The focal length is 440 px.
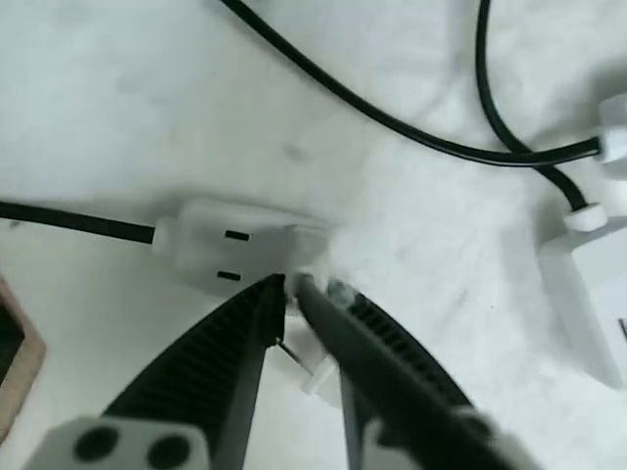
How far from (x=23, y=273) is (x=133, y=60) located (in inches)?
3.07

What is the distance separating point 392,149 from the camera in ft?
0.477

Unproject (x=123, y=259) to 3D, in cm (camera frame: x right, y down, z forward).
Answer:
(-6.5, 0.8, 14.5)

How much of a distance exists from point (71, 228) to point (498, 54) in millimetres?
150

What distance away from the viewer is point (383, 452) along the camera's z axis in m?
0.074

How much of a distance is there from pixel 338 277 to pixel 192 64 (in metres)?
0.084

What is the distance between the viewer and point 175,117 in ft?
0.468

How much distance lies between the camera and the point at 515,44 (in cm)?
14.4

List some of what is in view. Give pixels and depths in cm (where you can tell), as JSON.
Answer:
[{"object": "socket", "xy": [220, 257], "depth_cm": 13.9}, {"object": "small white plug", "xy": [315, 365], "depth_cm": 14.9}, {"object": "cord", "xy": [392, 121]}]

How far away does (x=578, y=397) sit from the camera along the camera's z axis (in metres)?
0.153

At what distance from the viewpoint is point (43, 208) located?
0.469 ft

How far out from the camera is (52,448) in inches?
2.72

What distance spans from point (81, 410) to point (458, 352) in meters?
0.128

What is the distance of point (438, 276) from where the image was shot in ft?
0.488

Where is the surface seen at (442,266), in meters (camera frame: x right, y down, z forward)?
(0.040, 0.011, 0.149)
